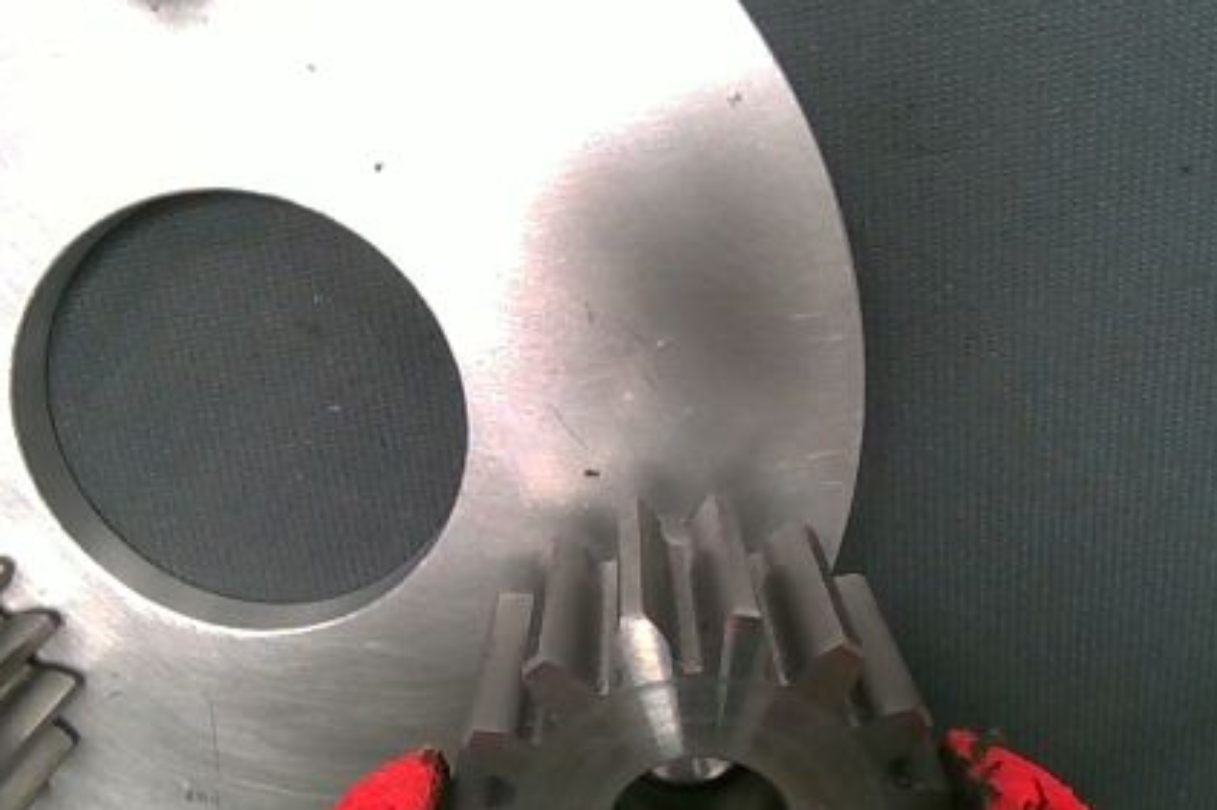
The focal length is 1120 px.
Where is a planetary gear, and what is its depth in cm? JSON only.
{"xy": [690, 799], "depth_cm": 10.0}
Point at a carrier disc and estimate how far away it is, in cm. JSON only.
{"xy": [618, 183], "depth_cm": 11.2}
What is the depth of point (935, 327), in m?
0.123
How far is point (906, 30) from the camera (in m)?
0.113
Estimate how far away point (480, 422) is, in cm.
12.2
